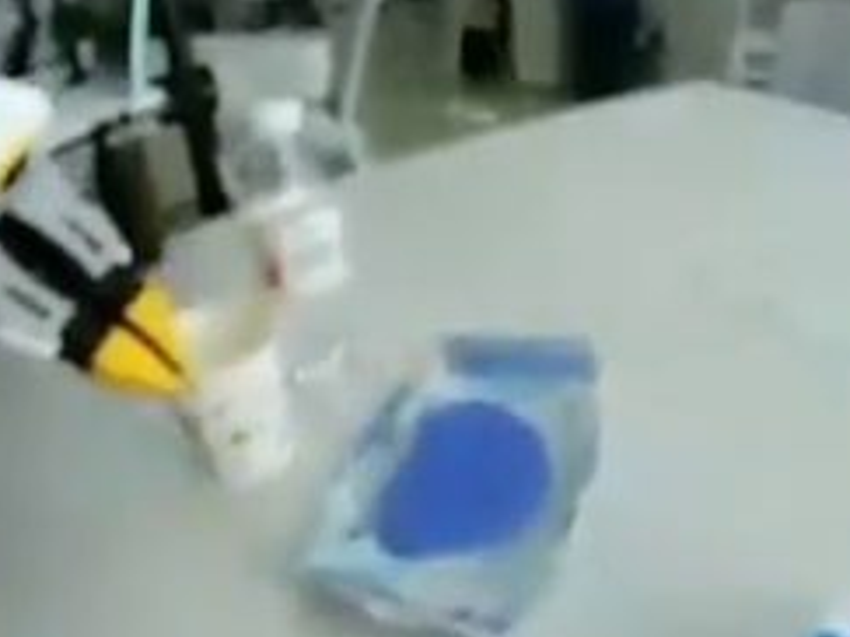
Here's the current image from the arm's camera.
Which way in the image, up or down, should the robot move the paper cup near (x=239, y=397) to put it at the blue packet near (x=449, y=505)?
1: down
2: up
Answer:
1
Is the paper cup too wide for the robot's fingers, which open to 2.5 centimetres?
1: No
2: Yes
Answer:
2
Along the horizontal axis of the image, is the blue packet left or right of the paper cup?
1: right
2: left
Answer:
1
